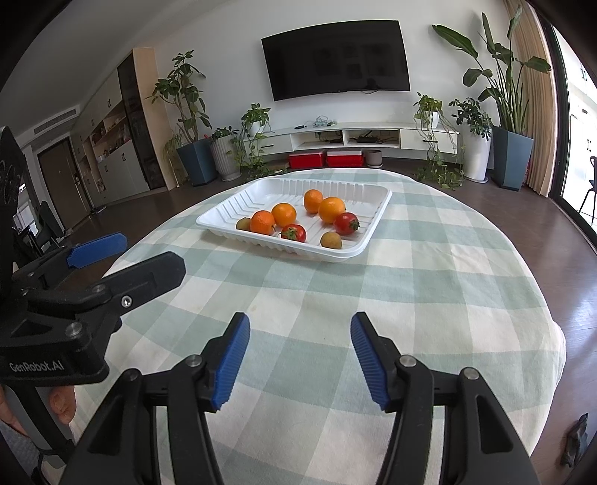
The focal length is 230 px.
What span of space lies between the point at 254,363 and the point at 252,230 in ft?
0.614

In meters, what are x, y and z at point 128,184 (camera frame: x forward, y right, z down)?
(2.936, -2.908, -1.264)

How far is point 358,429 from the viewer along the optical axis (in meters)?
0.119

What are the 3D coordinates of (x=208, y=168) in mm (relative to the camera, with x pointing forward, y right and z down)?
(2370, -1054, -1057)

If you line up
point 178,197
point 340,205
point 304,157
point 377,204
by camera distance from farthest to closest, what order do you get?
point 178,197 → point 304,157 → point 377,204 → point 340,205

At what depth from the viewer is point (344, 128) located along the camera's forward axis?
174.0cm

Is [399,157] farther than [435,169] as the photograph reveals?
Yes

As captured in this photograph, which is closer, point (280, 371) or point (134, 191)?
point (280, 371)

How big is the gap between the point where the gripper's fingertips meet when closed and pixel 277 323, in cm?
8.3

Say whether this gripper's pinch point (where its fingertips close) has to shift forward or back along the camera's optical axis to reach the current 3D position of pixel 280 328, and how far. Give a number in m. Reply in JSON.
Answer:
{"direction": "forward", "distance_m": 0.072}

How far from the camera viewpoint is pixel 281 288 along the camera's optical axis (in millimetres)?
239

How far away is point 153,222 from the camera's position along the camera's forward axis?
1.944 metres

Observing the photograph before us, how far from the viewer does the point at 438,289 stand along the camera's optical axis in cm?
19.8

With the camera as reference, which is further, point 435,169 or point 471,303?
point 435,169

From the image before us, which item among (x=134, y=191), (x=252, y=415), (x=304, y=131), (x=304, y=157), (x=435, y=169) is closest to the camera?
(x=252, y=415)

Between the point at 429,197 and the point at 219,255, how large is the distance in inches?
14.53

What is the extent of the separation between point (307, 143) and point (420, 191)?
80.56 inches

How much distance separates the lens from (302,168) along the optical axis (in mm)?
2182

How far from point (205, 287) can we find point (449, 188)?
1.845m

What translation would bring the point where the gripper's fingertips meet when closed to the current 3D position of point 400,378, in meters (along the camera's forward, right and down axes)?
(-0.062, 0.035, 0.006)

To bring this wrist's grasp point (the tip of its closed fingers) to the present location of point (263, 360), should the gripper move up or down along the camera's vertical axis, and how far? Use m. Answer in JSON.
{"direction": "down", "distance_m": 0.048}

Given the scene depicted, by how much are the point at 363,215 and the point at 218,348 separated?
0.997ft

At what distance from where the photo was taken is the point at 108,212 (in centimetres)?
303.5

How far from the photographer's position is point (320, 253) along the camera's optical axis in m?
0.235

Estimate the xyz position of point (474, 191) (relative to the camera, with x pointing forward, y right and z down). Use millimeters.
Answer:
(1383, 1401, -543)

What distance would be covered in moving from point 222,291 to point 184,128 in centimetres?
274.4

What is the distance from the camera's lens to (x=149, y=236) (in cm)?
41.8
